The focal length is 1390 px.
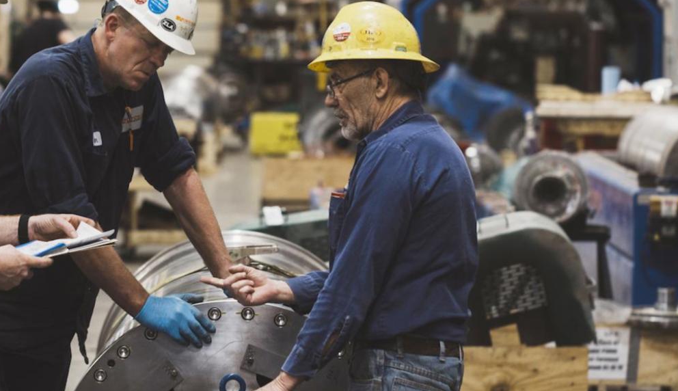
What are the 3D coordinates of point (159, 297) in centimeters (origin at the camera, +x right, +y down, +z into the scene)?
(-43, 24, 330)

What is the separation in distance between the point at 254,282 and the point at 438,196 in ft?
1.70

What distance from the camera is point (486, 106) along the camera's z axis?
40.7ft

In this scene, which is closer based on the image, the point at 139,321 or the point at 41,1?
the point at 139,321

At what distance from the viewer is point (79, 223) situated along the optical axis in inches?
125

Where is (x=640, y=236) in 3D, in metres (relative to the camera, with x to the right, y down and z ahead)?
(1.52, 0.21, 7.05)

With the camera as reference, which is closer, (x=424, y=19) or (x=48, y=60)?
(x=48, y=60)

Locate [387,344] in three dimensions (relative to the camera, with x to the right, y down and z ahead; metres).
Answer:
(0.11, 0.33, 3.11)

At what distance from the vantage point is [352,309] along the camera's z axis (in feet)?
9.91

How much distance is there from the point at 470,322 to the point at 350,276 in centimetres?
256

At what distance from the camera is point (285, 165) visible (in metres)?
10.2

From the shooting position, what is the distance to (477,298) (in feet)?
18.1

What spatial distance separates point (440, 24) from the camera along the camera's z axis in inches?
469

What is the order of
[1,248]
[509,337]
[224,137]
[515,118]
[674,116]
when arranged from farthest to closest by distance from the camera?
[224,137] > [515,118] > [674,116] > [509,337] > [1,248]

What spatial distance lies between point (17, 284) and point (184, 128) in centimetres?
827

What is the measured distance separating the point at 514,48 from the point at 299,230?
8508mm

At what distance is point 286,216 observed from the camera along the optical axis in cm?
559

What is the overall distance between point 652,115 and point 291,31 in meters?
11.8

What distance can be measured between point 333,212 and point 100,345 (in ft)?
3.54

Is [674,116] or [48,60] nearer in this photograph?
[48,60]

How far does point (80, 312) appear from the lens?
3580 millimetres

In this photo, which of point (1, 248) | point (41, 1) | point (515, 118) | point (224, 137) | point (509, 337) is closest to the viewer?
point (1, 248)

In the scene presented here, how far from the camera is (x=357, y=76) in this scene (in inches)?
126
